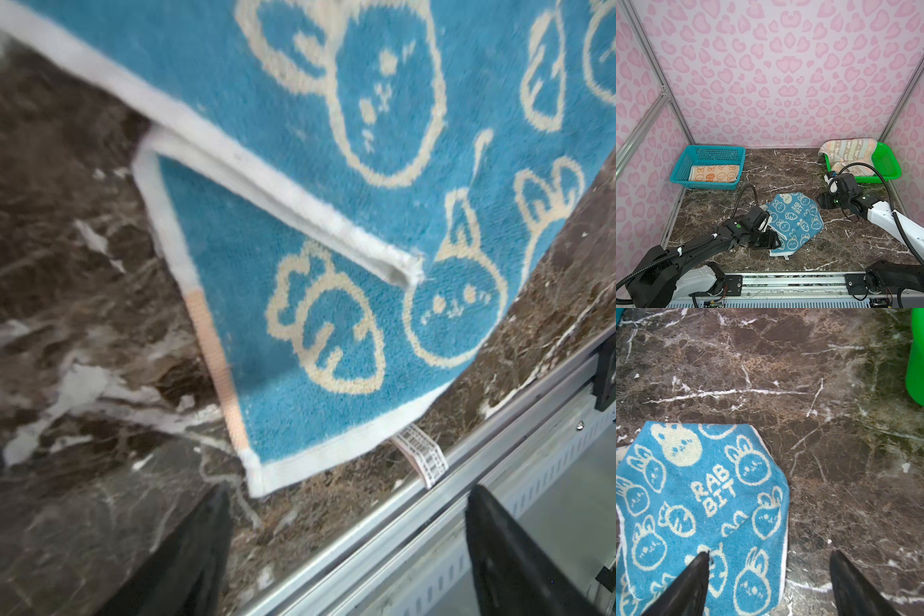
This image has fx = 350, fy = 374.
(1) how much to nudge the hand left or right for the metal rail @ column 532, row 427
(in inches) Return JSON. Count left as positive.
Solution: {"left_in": -5.8}
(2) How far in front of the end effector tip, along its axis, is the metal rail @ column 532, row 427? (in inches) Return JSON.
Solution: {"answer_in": 5.4}
